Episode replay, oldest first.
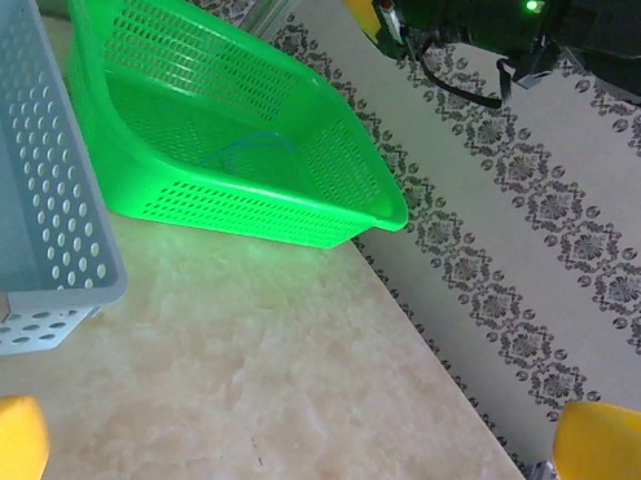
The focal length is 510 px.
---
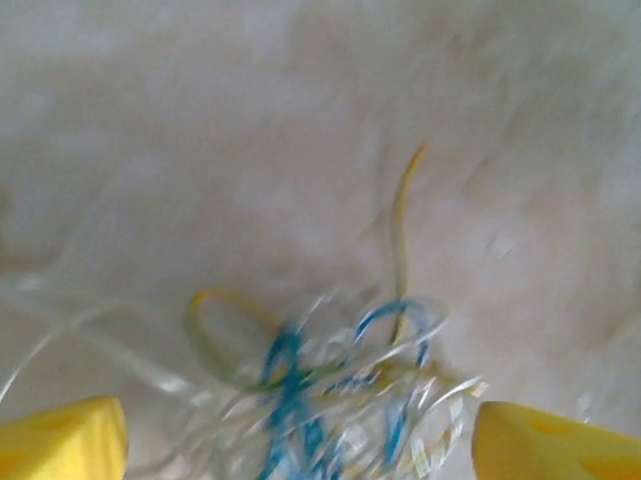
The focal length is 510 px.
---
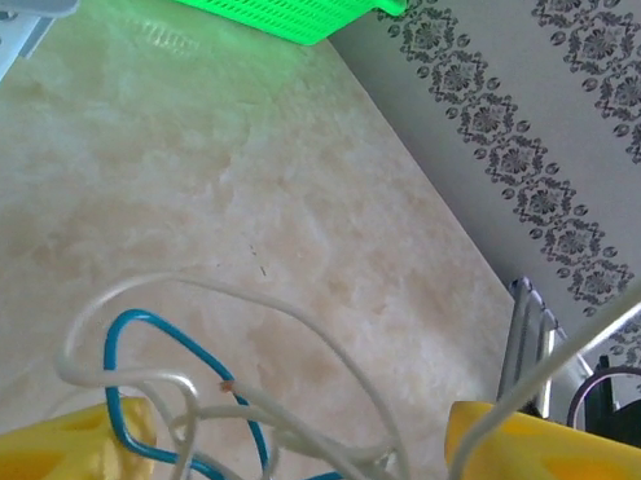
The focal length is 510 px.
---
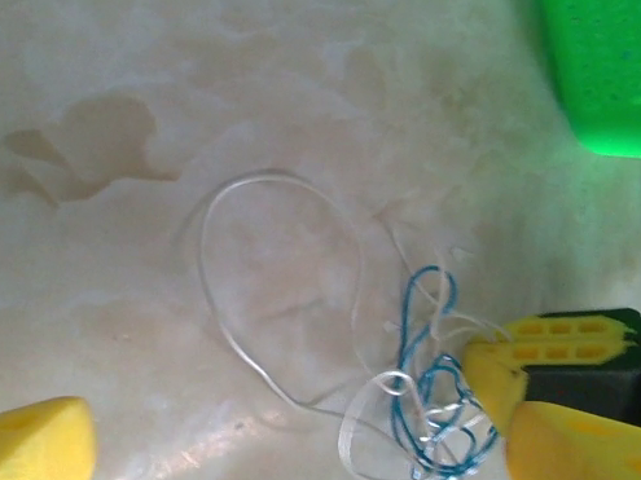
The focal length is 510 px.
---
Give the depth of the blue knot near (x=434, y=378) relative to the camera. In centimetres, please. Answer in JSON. {"result_cm": 22.3}
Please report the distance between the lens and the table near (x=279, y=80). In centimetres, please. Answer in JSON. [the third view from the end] {"result_cm": 13.6}
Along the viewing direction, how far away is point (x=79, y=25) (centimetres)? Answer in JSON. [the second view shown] {"result_cm": 11.3}
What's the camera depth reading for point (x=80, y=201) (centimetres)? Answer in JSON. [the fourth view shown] {"result_cm": 13.5}
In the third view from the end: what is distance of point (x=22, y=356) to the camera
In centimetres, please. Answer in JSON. {"result_cm": 10.8}
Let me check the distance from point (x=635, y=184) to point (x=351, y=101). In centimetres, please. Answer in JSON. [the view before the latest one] {"result_cm": 32.5}
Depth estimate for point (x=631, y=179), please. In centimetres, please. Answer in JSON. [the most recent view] {"result_cm": 34.1}
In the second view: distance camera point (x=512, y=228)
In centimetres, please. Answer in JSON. {"result_cm": 17.6}
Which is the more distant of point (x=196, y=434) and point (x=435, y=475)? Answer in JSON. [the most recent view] {"result": "point (x=435, y=475)"}
